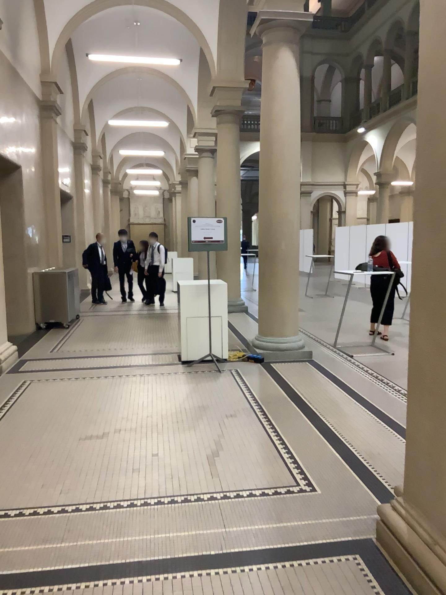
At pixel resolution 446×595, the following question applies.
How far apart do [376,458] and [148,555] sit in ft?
5.82

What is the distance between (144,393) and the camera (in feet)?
16.3

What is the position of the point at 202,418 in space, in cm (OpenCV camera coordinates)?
(-17, 110, 426)

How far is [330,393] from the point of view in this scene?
486 centimetres

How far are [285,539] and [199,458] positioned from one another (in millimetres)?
1057

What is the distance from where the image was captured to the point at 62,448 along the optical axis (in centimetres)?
364

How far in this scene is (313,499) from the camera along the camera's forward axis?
2.92 m

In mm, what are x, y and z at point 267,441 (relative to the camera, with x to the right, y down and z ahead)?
(343, 1146, 3760)

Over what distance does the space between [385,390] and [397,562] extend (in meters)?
2.69

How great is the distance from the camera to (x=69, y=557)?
242cm

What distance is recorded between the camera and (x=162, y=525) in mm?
2680

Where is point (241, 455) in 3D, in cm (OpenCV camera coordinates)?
(14, 117, 352)

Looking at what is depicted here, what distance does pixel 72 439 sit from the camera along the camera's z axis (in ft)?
12.5

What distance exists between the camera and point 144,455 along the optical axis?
139 inches

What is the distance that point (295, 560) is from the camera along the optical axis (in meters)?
2.41
